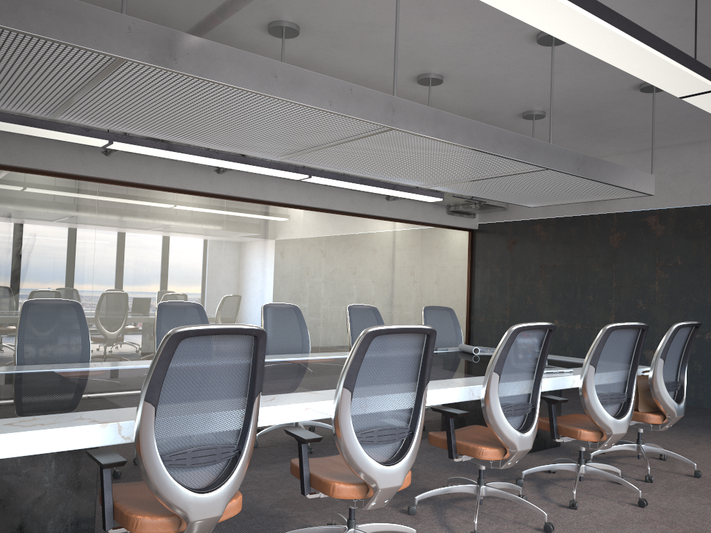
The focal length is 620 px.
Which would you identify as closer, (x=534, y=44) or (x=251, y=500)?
(x=251, y=500)

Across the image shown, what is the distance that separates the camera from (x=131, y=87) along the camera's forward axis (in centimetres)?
320

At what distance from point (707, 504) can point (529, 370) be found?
1.61 meters

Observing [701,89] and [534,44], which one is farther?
[534,44]

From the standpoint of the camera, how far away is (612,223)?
28.6 ft

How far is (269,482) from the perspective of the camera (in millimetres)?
4108

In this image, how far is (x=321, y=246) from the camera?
8.73 meters

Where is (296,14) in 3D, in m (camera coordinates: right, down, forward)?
(-0.44, -1.89, 4.60)

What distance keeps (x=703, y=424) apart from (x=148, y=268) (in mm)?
6399

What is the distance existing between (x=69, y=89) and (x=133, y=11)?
1.71m

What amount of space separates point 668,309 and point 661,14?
4758 mm

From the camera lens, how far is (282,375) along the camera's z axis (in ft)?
12.7

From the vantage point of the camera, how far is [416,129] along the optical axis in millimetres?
3854

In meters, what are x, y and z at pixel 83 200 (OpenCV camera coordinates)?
(-2.98, -0.73, 6.75)

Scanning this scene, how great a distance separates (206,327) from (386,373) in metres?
0.94

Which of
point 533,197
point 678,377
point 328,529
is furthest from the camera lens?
point 533,197

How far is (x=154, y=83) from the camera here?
10.3 feet

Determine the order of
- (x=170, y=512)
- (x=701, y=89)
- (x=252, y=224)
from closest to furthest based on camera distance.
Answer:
1. (x=170, y=512)
2. (x=701, y=89)
3. (x=252, y=224)

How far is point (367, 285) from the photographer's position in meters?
9.26

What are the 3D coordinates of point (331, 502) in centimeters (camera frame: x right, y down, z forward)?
(-15, 144, 377)

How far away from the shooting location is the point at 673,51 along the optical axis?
2988mm

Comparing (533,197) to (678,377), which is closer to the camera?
(678,377)

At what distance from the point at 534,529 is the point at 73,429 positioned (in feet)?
8.22
